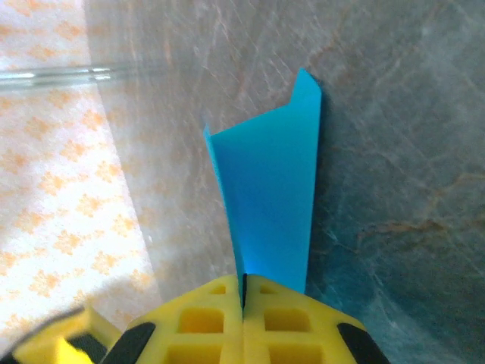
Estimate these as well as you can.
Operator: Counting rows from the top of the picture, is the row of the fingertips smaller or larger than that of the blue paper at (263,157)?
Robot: larger
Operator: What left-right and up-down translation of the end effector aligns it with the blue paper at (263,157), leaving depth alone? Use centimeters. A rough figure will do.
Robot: 1 to the right, 3 up
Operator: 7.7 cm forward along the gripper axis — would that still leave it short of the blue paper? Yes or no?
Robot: no
